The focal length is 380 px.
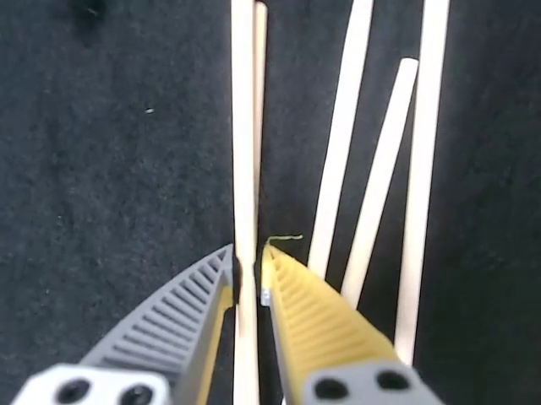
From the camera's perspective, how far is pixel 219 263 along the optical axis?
12.0 centimetres

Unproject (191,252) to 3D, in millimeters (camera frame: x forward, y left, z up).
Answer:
(153, 28, -22)

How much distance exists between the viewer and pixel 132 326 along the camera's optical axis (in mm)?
91

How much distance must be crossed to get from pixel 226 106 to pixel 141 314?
76 mm

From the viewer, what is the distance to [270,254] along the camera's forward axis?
12.7cm

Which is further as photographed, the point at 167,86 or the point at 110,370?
the point at 167,86

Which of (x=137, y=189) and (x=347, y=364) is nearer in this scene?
(x=347, y=364)

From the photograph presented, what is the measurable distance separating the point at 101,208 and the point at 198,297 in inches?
2.65

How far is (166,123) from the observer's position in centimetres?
13.9

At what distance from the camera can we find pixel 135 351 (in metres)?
0.084

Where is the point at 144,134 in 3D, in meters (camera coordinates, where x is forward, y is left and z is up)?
(0.140, 0.042, 0.023)

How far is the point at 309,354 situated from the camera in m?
0.085

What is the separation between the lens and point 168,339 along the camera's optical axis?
0.088m

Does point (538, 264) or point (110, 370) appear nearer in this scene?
point (110, 370)

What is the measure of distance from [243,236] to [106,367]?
0.212 ft

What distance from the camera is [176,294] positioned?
104 millimetres
